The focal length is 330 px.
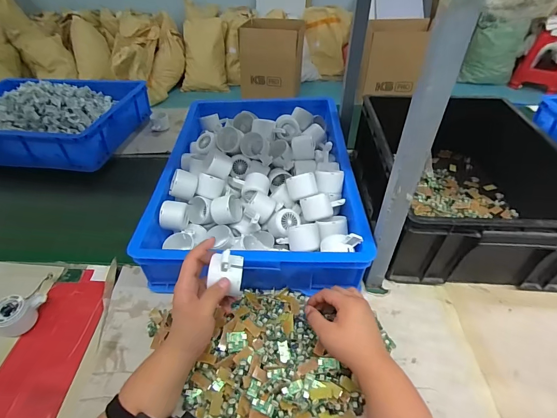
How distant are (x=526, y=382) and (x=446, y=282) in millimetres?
179

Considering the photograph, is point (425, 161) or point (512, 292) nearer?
point (425, 161)

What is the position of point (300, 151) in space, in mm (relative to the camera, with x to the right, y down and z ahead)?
(47, -132, 749)

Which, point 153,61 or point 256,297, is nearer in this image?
point 256,297

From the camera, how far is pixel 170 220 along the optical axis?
24.85 inches

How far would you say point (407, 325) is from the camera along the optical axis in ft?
1.893

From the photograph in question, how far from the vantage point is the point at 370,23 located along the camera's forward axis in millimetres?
724

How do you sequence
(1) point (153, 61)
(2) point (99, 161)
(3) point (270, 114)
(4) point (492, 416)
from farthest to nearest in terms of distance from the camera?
1. (1) point (153, 61)
2. (3) point (270, 114)
3. (2) point (99, 161)
4. (4) point (492, 416)

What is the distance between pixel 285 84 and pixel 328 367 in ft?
8.401

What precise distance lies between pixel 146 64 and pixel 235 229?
2.259 meters

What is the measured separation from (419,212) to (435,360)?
32.6cm

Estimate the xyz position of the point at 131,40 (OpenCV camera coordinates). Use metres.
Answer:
(-1.123, -1.279, 2.376)

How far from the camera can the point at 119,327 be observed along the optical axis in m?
0.566

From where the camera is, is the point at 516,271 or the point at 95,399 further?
the point at 516,271

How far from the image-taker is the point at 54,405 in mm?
471

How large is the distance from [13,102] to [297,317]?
987 mm

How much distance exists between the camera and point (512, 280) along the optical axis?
2.074ft

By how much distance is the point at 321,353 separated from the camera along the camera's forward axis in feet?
1.660

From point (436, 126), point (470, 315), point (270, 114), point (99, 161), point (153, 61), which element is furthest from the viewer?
point (153, 61)

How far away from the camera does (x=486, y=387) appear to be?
51.1cm

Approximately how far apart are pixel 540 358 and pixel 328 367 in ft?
1.117

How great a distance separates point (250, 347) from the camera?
504mm

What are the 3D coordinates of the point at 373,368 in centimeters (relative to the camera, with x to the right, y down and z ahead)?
(12.3, 21.0, 44.2)
